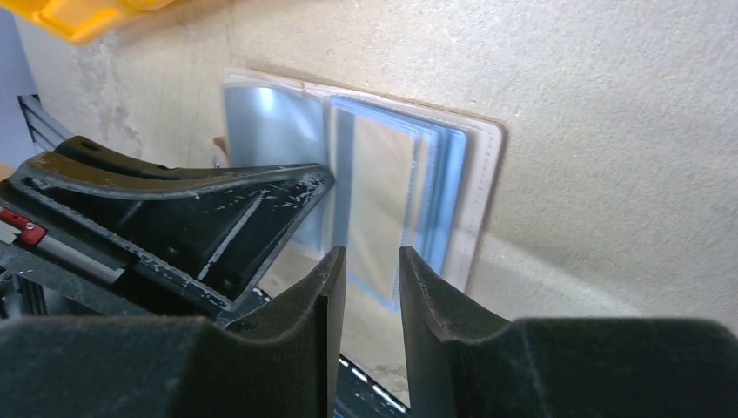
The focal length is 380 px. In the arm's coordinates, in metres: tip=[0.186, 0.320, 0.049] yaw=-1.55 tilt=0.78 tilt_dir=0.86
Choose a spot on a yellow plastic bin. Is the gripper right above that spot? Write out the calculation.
Yellow plastic bin: pixel (75, 19)
Spot straight below the gripper: (423, 220)
Offset right in the picture ≈ -0.238 m
Offset up in the picture ≈ 0.094 m
Picture right, in the arm's axes = (cos(yaw), sin(yaw)) = (cos(-1.55), sin(-1.55)) = (0.021, -1.000)
Picture up, in the arm's axes = (-sin(yaw), cos(yaw)) = (1.000, 0.021)
Move = offset right × picture right + offset up × picture up = -0.238 × (0.021, -1.000) + 0.094 × (1.000, 0.021) = (0.089, 0.240) m
Target = tip + move = (0.186, 0.320) + (0.089, 0.240) = (0.275, 0.560) m
Distance to move = √(0.089² + 0.240²) = 0.256 m
Lined up (within 0.02 m)? 0.256 ≥ 0.02, so no
